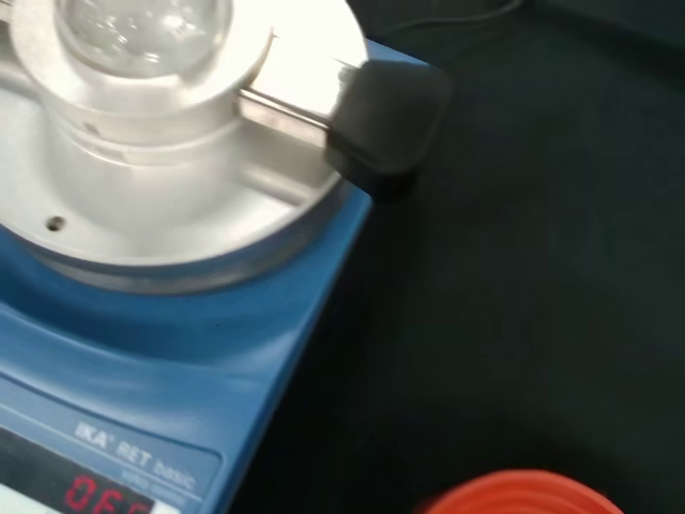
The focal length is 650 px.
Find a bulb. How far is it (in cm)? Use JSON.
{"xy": [126, 38], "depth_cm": 20.9}
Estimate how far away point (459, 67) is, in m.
0.349
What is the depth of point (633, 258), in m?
0.310
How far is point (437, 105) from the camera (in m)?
0.192
